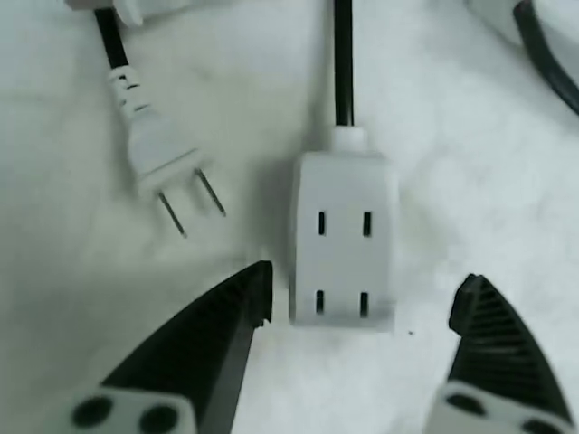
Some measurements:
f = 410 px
From where this photo was taken, how far away is the white plastic outlet block located at <344, 239>? Report lengths in cm. Return JSON.
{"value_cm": 12.0}
The surface at <71, 308> nearer to the lens than the white two-prong plug located at <156, 154>? Return JSON.
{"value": false}
Estimate the distance from the camera to the surface at <219, 148>. Report lengths in cm. Return JSON.
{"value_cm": 13.5}
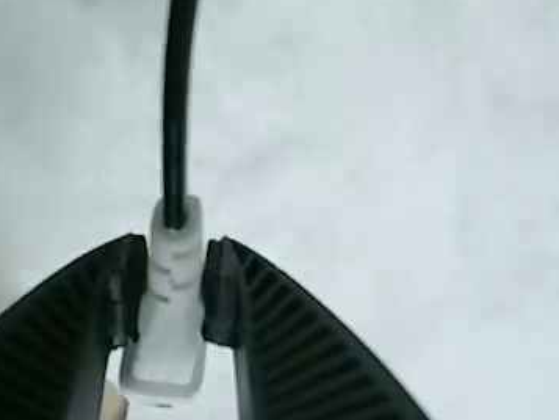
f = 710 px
From where this photo was taken, how far away is the white plug located at <163, 343>? Report lengths in cm. Return JSON.
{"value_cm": 12.9}
The surface at <362, 369> nearer to the lens than the surface at <83, 137>? Return JSON.
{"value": true}
Estimate the distance from the camera to the surface at <3, 326>. Report lengths in cm. Return JSON.
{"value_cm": 10.2}
